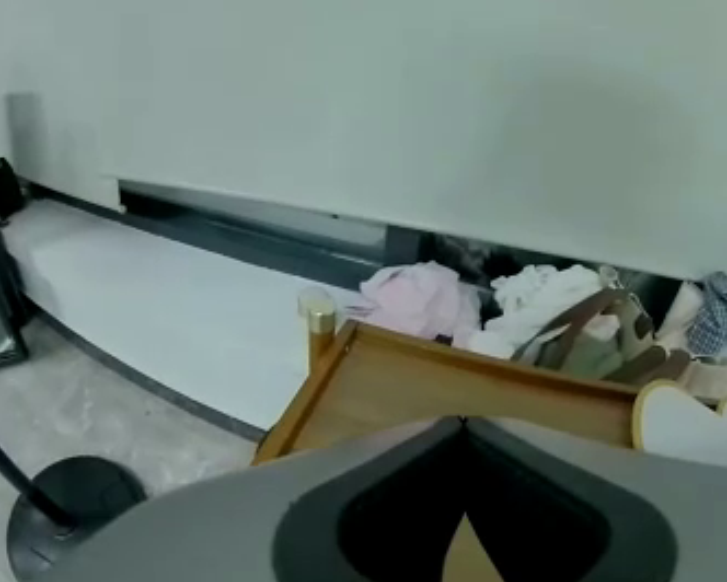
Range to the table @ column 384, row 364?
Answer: The depth is 297 millimeters.
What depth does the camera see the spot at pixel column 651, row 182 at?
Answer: It's about 458 millimeters away.
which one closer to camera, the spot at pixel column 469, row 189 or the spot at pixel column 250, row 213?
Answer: The spot at pixel column 469, row 189 is nearer the lens.
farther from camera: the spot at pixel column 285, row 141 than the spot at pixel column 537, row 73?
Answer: yes
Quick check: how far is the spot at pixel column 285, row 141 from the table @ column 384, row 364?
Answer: About 521 millimeters, straight-line.
